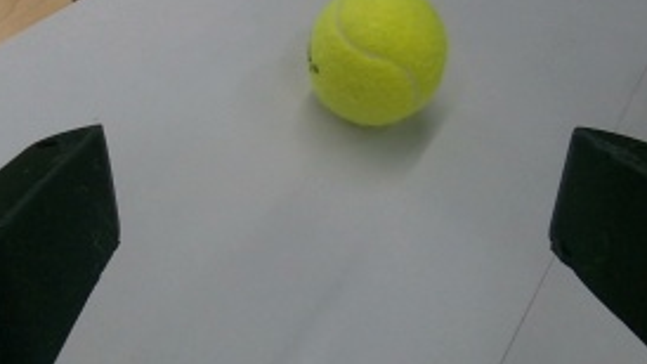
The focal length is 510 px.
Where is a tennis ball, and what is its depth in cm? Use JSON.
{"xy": [376, 39], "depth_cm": 21.8}
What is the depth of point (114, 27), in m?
0.30
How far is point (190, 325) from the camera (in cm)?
19.7
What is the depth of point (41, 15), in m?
0.34
